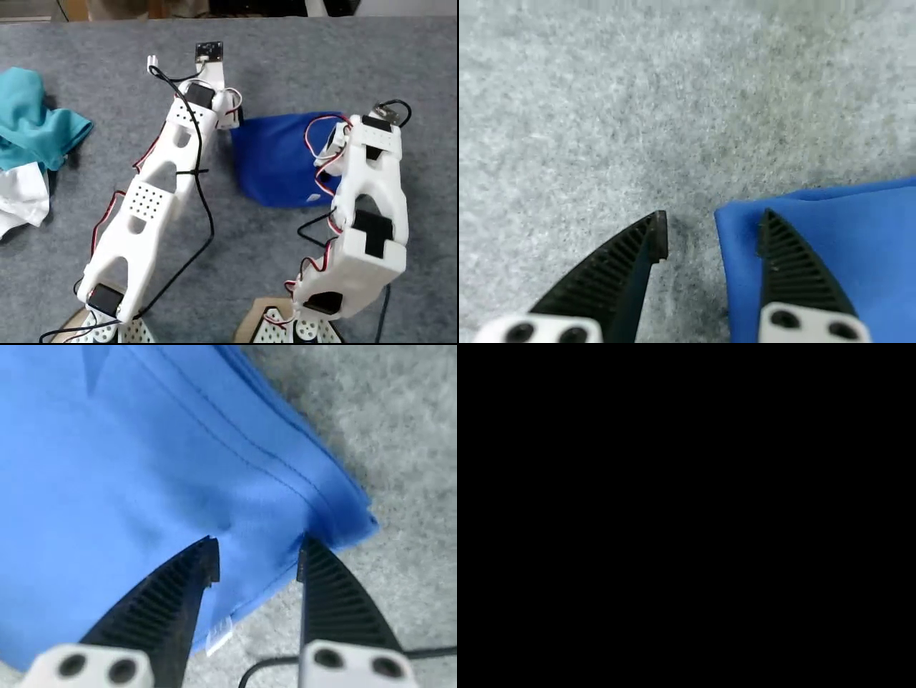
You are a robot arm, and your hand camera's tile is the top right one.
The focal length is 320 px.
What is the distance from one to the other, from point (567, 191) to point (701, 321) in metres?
0.08

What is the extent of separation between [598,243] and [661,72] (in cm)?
7.2

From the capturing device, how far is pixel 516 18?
0.12 m

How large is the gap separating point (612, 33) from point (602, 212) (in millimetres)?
69

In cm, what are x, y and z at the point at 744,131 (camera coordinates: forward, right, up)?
(13.3, 2.7, 1.4)

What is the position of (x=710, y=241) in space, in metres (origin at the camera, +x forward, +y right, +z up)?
(0.136, 0.013, -0.031)

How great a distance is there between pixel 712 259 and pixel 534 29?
0.11m

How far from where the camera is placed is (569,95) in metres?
0.12

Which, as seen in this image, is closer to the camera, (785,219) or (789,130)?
(785,219)

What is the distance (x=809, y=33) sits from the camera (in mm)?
133

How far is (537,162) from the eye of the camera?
0.12 metres

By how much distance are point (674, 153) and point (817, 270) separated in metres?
0.07

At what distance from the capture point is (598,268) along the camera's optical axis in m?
0.10

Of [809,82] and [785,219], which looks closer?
[785,219]

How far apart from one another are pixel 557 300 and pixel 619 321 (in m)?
0.02

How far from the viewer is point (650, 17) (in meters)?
0.12

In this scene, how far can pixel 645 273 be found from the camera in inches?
4.34

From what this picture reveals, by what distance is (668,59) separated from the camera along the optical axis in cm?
12.7

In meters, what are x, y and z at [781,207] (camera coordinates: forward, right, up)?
(0.124, 0.039, -0.015)

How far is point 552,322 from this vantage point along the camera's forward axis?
7.3 centimetres
